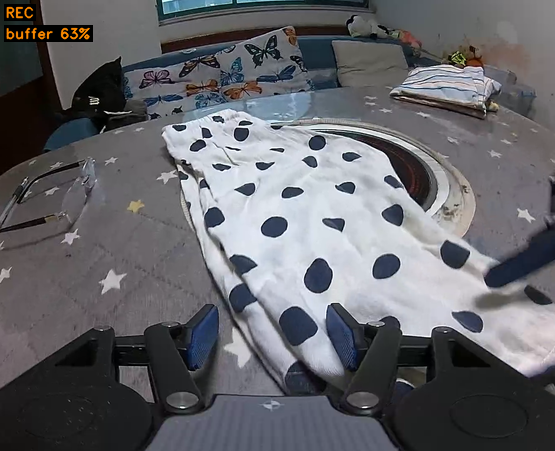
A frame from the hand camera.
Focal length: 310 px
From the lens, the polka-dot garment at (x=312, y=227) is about 22.0 centimeters away.
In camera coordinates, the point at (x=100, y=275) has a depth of 22.0 centimeters.
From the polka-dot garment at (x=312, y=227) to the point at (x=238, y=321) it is 8.5 centimeters.
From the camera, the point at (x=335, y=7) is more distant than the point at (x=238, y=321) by 225.3 centimeters.
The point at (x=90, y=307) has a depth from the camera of 19.4 centimeters.
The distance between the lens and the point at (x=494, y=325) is 12.8 centimeters.
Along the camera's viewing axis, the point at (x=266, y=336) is 15.6 centimeters out.
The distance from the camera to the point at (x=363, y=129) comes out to 43.7 centimeters.
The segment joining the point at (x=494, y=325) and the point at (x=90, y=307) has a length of 26.1 centimeters.
